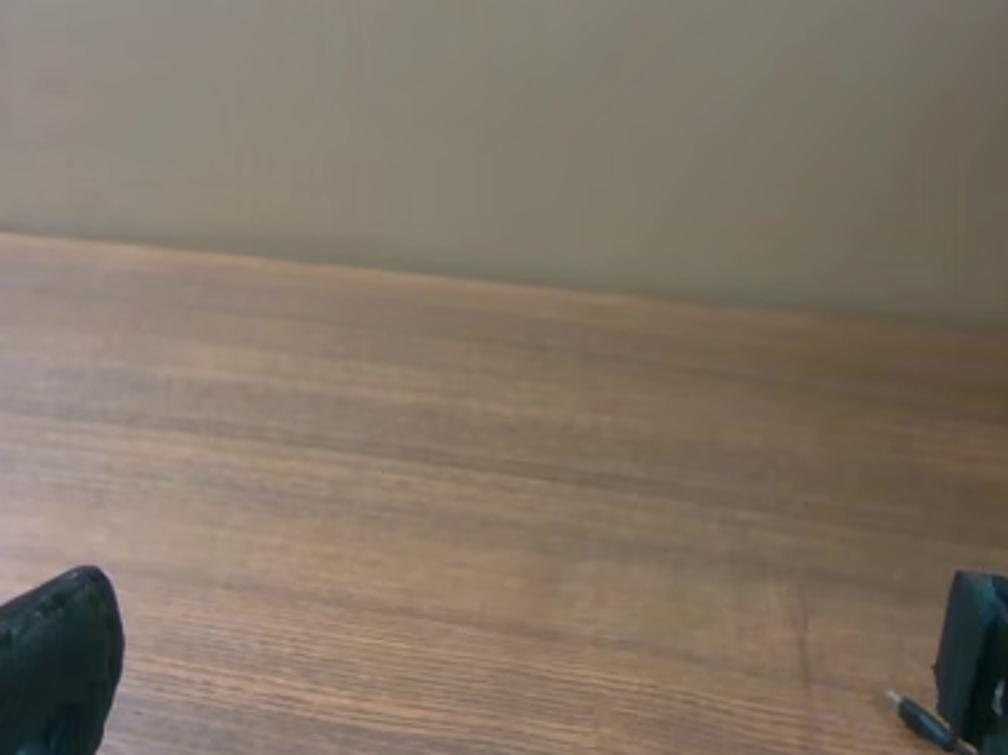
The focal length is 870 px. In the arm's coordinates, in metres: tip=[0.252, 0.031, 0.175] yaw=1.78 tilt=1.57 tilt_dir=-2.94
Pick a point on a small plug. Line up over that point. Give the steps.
Small plug: pixel (913, 721)
Where the gripper would land: below the image
Error right in the image ≈ 0.145 m
Error up in the image ≈ 0.146 m
Image right, in the arm's axes = (cos(yaw), sin(yaw)) = (cos(1.78), sin(1.78)) = (-0.208, 0.978)
Image up, in the arm's axes = (-sin(yaw), cos(yaw)) = (-0.978, -0.208)
Move = error right × image right + error up × image up = 0.145 × (-0.208, 0.978) + 0.146 × (-0.978, -0.208) = (-0.173, 0.111) m
Target = tip + move = (0.252, 0.031) + (-0.173, 0.111) = (0.079, 0.142) m
Distance to move = √((-0.173)² + 0.111²) = 0.206 m
Lined up to begin with (within 0.02 m)? 0.206 ≥ 0.02, so no
